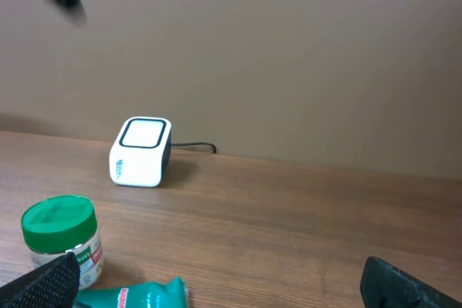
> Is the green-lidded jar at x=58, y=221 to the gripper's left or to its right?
left
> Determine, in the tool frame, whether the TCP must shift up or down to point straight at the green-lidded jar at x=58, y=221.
down
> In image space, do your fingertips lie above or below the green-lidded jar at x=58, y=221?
below
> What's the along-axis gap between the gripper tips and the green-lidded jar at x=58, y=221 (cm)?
15.0
